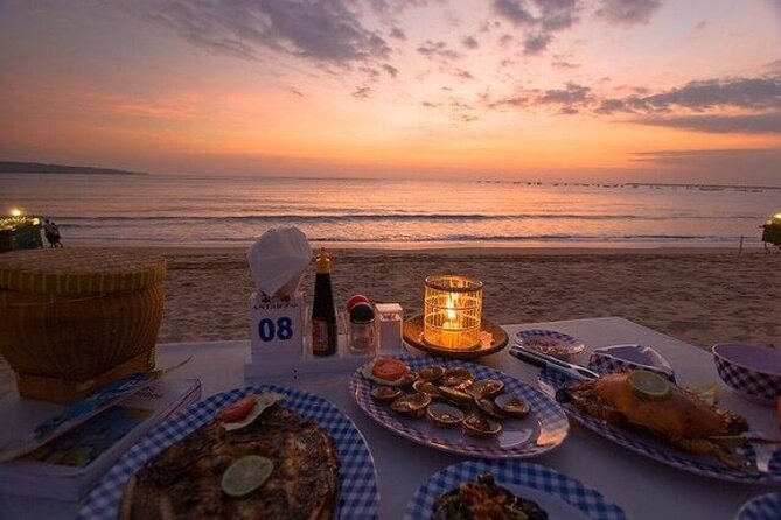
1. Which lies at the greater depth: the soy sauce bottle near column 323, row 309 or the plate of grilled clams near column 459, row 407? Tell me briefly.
Farther: the soy sauce bottle
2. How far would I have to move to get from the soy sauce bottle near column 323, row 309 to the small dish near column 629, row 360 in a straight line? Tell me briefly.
It's about 47.0 cm.
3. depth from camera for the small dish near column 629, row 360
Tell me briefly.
Roughly 76.9 cm.
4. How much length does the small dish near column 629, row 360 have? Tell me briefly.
Looks like 12.1 cm.
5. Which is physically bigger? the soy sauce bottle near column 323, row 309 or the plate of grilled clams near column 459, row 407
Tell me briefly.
The plate of grilled clams comes out bigger.
